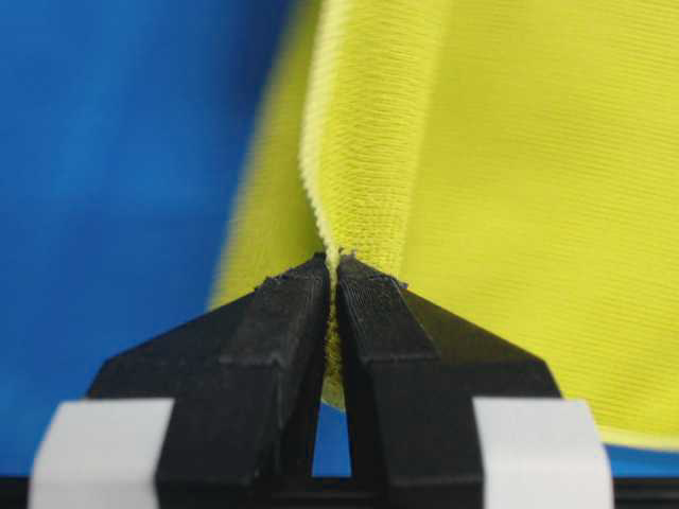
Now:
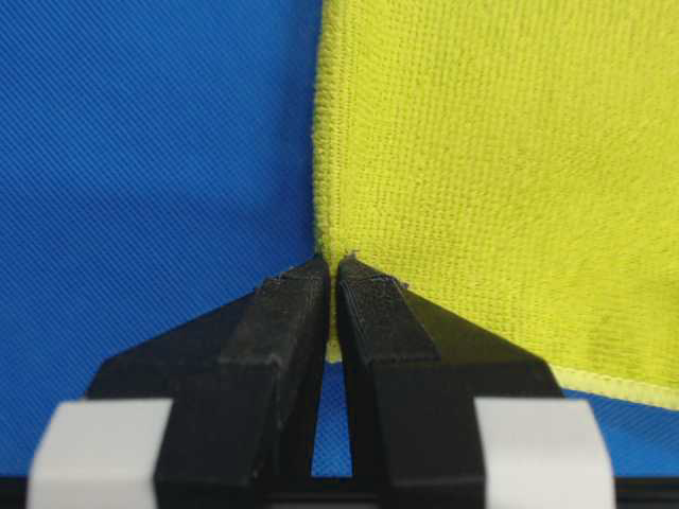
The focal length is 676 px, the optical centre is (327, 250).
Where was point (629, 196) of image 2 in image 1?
out of view
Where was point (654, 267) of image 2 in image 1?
out of view
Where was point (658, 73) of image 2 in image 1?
out of view
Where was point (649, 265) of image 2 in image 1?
out of view
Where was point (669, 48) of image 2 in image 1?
out of view
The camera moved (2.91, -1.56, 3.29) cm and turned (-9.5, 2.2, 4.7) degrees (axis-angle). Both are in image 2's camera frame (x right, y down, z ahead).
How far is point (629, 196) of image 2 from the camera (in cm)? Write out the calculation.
Same point in image 1: out of view, so can't triangulate
Depth ≈ 16.4 cm
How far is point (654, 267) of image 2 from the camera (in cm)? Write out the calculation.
Same point in image 1: out of view, so can't triangulate
Depth ≈ 16.4 cm
